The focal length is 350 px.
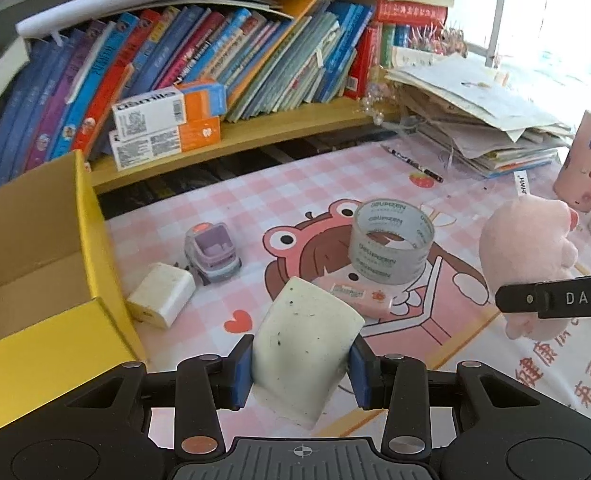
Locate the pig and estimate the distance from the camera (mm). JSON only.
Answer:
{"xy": [526, 260], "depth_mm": 204}

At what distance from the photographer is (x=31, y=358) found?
15.6 cm

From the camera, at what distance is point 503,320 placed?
0.987 feet

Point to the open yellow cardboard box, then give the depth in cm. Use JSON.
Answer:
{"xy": [19, 289], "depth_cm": 31.1}

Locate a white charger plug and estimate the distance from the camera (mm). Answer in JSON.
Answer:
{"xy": [161, 294], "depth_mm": 284}

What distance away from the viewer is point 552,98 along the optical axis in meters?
0.967

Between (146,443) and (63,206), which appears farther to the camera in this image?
(63,206)

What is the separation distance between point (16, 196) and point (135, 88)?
0.713ft

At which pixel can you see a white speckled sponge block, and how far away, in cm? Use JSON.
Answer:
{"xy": [306, 346], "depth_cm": 13.1}

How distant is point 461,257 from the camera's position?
36.8 cm

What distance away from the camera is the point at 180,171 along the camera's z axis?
20.26 inches

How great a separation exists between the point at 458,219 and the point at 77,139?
51.5cm

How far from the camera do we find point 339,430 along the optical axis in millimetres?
227

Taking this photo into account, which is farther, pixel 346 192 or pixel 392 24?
pixel 392 24

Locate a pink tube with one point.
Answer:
[358,296]

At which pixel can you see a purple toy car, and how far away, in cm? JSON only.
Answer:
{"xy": [211, 253], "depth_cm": 32.3}

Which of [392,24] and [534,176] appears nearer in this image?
[534,176]

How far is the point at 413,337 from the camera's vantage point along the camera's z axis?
0.289 m

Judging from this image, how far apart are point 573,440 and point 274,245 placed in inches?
13.34

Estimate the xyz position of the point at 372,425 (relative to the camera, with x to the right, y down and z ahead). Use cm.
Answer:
(5.6, 13.6, 23.0)

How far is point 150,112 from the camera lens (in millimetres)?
387

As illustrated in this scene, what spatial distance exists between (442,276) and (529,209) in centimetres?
14.3

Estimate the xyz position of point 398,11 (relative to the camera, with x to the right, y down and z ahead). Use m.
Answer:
(0.192, -0.439, 0.552)
